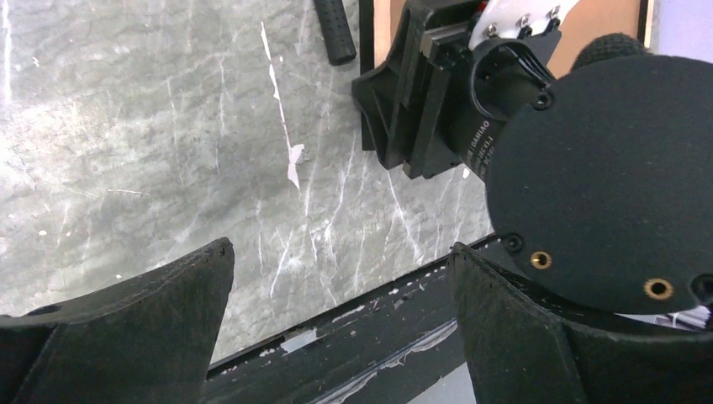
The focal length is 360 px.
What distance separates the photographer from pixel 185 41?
0.716 feet

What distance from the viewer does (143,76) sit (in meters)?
0.210

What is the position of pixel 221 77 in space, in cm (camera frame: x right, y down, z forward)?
(-8.6, -8.1, 23.1)

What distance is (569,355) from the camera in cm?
6.5

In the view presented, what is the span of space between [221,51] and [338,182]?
0.120 meters

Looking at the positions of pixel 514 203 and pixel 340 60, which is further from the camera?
pixel 340 60

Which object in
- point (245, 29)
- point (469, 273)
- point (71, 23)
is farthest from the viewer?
point (245, 29)

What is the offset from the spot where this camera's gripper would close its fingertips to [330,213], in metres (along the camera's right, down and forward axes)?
(-0.014, -0.010, 0.135)

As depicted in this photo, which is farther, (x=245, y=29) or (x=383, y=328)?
(x=383, y=328)

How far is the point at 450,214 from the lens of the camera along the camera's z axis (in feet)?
1.151

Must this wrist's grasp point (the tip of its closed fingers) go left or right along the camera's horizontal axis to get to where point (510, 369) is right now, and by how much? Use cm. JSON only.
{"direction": "right", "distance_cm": 4.4}

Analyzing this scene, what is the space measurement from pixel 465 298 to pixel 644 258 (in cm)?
5.9

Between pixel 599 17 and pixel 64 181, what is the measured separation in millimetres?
549

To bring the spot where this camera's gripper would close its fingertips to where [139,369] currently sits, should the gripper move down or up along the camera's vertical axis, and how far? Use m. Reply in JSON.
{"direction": "down", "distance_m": 0.021}

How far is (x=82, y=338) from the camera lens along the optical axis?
66 mm

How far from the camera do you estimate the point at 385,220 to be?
31.2 cm

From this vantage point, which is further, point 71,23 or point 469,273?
point 71,23

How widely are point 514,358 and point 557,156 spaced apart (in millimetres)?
50

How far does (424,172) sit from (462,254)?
83 mm

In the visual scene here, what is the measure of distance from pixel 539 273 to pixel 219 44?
0.226 meters

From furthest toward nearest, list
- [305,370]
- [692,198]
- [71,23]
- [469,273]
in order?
[305,370], [71,23], [469,273], [692,198]

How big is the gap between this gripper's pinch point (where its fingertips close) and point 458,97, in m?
0.087

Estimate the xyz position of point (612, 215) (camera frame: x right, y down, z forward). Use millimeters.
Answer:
(56, 2, 78)

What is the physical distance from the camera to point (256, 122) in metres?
0.246

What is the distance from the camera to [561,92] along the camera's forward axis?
87 mm

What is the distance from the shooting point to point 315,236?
280 mm

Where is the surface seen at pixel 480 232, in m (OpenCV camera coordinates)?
(0.130, 0.029, 0.377)
